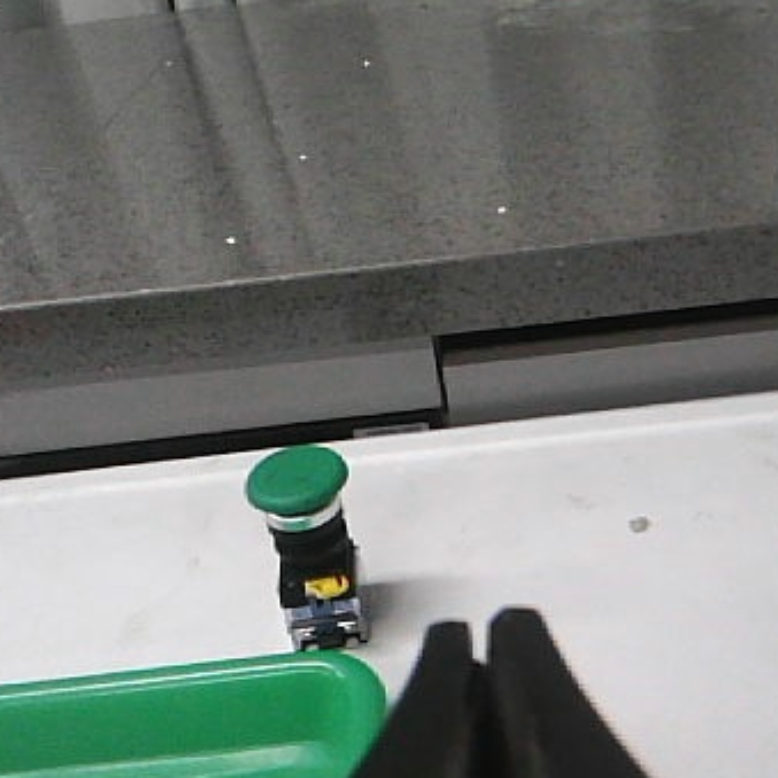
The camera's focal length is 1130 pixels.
1. Tell me the distance from the viewpoint to the green cap.
That's 41.9 cm.
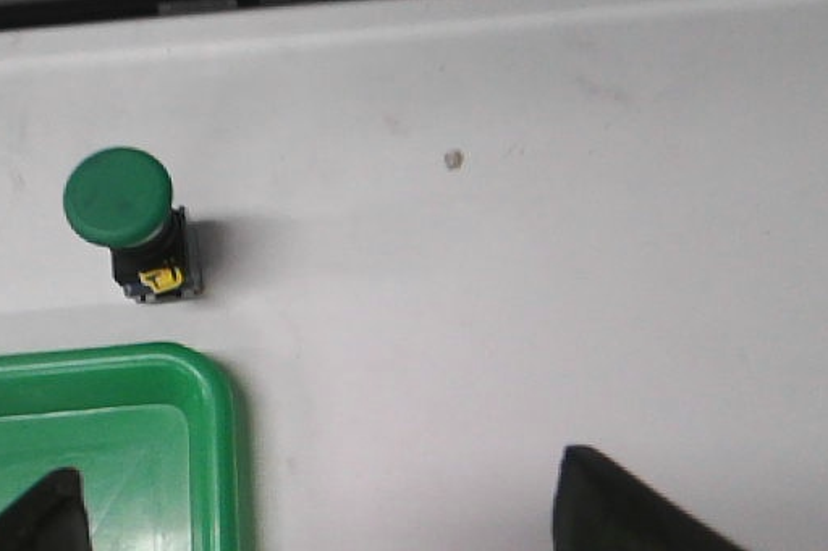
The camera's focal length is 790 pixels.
2. Tell me the distance from the viewpoint to the green cap.
That's 27.7 cm.
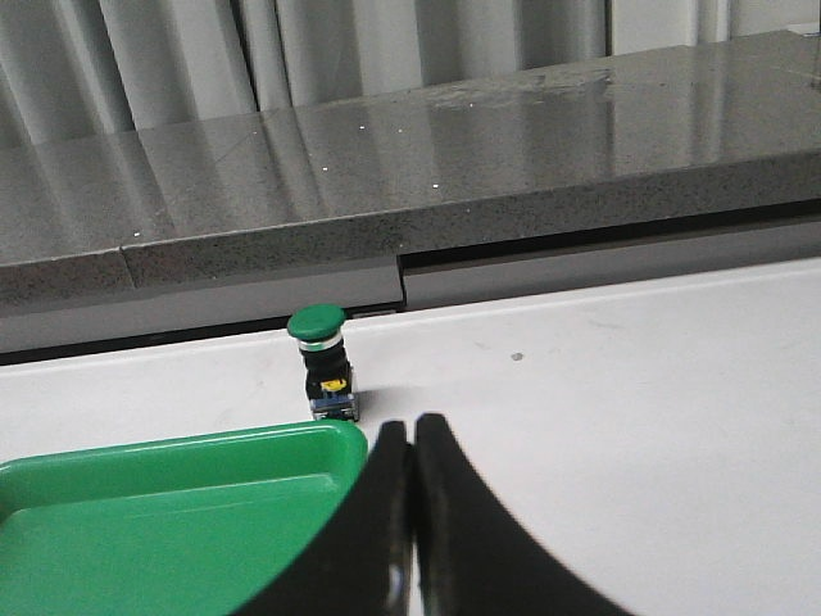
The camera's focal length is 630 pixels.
3. Tell me the distance from the viewpoint to the green cap.
That's 40.7 cm.
